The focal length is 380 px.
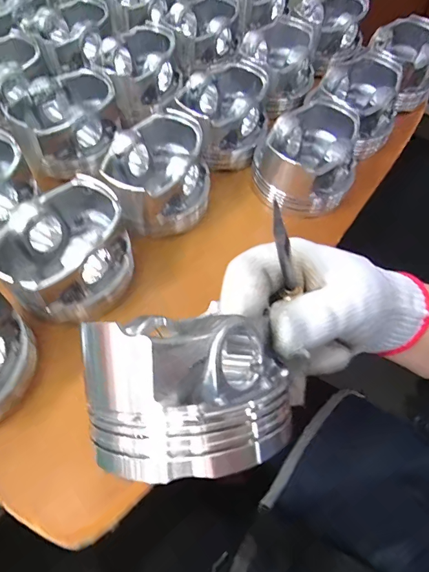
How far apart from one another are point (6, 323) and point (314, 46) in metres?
0.36

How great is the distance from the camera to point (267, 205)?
307mm

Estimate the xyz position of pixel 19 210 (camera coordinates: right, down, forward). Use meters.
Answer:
(-0.120, -0.047, 0.233)

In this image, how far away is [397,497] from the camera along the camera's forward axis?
1.232ft

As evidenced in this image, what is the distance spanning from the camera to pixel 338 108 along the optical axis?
291mm

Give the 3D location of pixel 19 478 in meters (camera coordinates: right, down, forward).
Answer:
(-0.103, 0.101, 0.198)

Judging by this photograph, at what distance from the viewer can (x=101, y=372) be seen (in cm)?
13.2

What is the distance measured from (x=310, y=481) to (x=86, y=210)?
0.42 m

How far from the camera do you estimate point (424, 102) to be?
0.36 metres

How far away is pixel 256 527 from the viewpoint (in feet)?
1.52

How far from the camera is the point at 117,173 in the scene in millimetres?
266

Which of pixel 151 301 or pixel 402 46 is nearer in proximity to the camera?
pixel 151 301

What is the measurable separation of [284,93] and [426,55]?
0.13 metres

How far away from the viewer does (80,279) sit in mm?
221

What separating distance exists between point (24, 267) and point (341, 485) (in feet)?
1.34

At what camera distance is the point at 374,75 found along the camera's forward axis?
13.31 inches

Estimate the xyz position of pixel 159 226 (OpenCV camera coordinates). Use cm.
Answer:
(-4.2, -4.5, 28.7)

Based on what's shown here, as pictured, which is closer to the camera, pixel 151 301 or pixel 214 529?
pixel 151 301

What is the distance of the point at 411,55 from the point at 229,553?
0.58 metres

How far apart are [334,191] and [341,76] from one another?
0.351 feet

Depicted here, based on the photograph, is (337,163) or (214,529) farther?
(214,529)

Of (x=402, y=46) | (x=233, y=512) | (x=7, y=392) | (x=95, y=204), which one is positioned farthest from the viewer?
(x=233, y=512)

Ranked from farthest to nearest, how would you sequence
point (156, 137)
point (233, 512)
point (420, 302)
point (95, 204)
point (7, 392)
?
point (233, 512), point (156, 137), point (95, 204), point (420, 302), point (7, 392)
